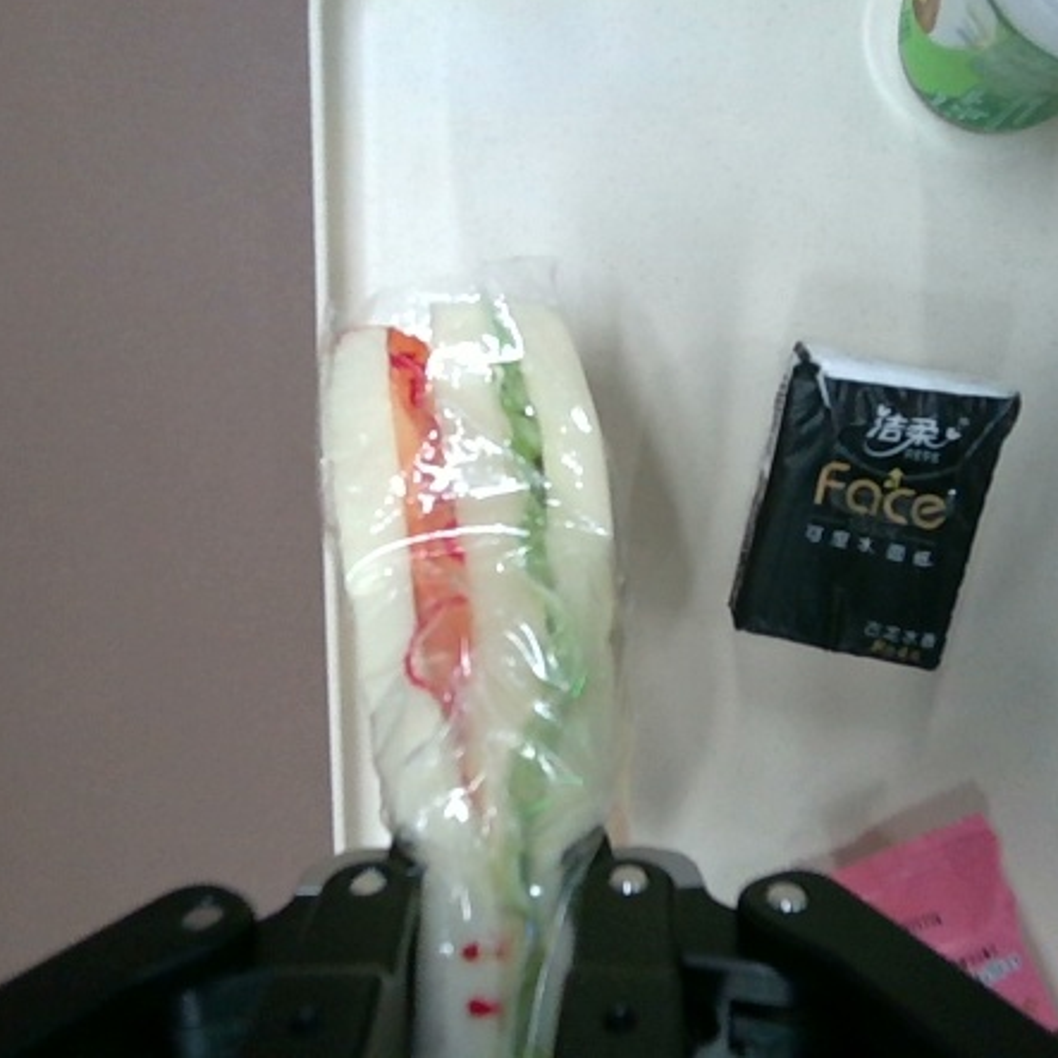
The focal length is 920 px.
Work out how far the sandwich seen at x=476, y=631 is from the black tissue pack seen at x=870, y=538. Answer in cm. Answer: approx 11.9cm
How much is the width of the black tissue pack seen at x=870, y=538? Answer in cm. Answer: Around 5.2cm across.
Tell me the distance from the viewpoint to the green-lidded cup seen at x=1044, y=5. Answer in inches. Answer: Approximately 6.0in.
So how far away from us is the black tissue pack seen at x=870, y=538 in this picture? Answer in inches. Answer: It's roughly 8.7in from the lens.
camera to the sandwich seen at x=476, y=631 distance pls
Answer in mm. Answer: 139mm.
